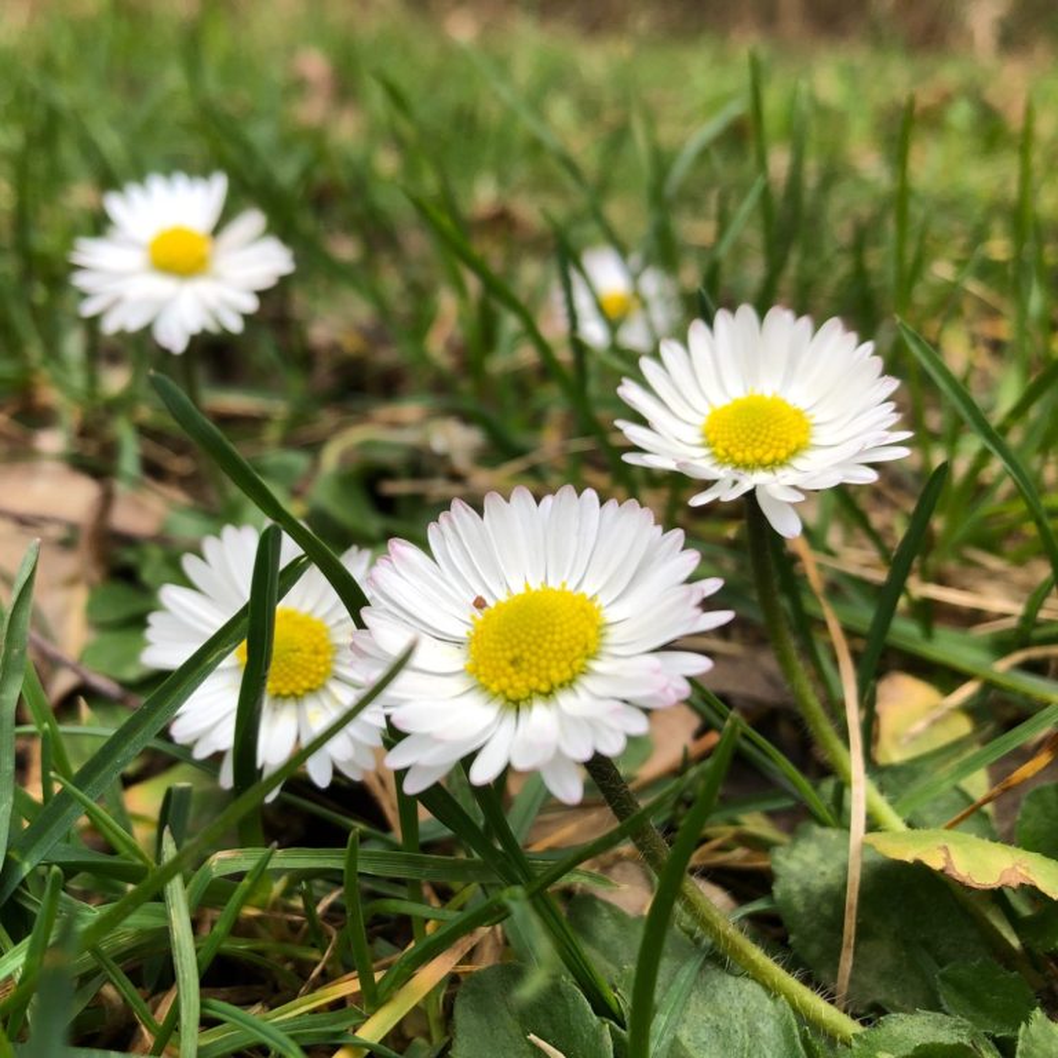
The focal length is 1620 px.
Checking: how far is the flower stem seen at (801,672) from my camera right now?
5 inches
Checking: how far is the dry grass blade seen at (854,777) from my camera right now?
5 inches
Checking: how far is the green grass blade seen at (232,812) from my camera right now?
4 inches
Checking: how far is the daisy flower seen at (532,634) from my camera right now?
4 inches
